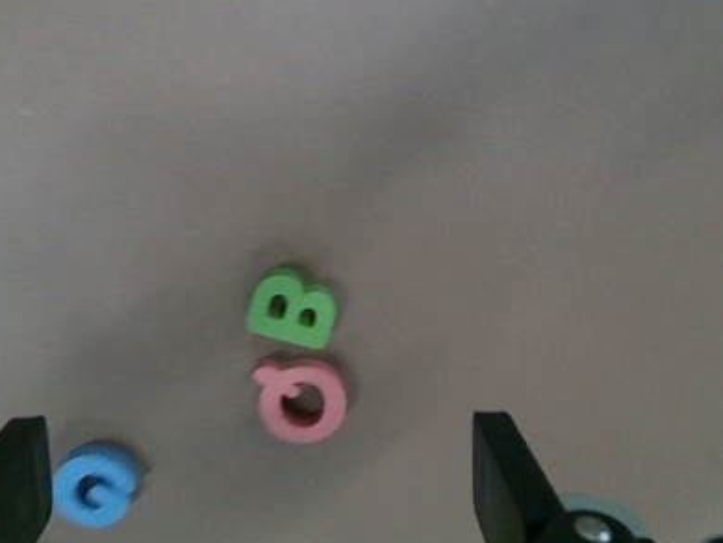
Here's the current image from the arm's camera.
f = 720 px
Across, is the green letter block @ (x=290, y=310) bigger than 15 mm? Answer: Yes.
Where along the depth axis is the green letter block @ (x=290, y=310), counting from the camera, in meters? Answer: 0.265
